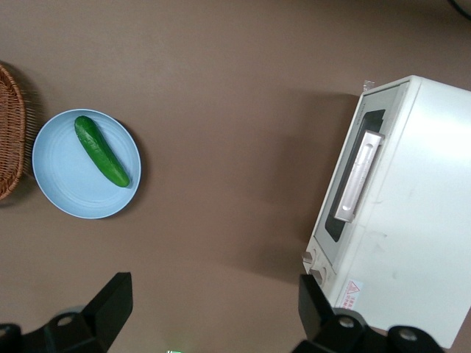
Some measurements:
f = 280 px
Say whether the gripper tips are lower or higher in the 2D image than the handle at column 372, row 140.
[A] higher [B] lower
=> B
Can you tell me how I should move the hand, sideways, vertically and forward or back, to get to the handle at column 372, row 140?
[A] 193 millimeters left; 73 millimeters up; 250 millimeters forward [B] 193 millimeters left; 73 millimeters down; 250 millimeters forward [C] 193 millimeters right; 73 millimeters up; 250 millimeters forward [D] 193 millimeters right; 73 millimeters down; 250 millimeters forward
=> C
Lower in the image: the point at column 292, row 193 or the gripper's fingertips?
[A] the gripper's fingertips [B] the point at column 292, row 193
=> A
